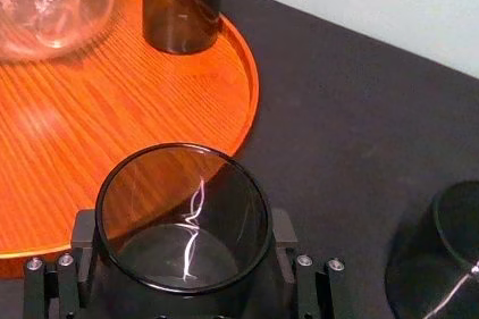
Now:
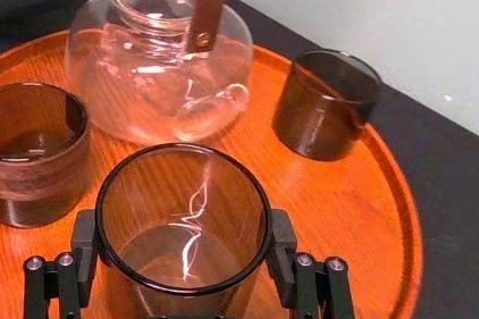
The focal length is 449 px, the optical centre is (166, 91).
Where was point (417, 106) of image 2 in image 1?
[280, 6]
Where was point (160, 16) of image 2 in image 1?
out of view
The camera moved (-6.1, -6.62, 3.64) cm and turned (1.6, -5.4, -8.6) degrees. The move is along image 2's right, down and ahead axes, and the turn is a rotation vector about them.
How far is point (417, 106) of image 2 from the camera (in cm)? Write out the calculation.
Same point in image 1: (280, 6)
Lens distortion: small
With the camera's turn undone = (280, 6) rotated by (-1.6, 5.4, 8.6) degrees = (336, 38)
Parallax in x = 336 - 417 = -81 px
Pixels from centre = 336 - 166 = 170 px
Depth = (focal length × move right - pixels from centre × move ahead) / parallax = (449 × (-6.1) - 170 × 3.64) / (-81) = (-2738.9 - 618.8) / (-81) = -3357.7 / (-81) = 41.5 cm
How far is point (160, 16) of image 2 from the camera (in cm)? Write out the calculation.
Same point in image 1: out of view, so can't triangulate
Estimated depth ≈ 29.6 cm
